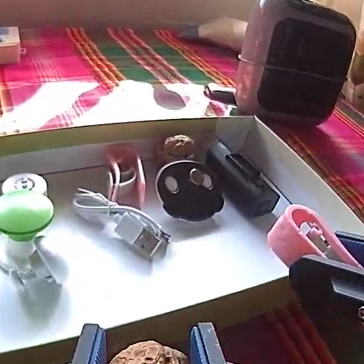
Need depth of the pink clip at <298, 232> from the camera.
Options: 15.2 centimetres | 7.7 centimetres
15.2 centimetres
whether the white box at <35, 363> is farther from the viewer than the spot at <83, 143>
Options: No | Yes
No
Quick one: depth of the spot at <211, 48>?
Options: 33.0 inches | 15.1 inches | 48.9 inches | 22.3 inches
22.3 inches
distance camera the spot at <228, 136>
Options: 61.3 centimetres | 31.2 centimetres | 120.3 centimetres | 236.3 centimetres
31.2 centimetres
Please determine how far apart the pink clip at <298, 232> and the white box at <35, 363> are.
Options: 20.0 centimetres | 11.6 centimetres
11.6 centimetres
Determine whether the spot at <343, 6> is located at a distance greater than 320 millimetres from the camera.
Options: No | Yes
Yes
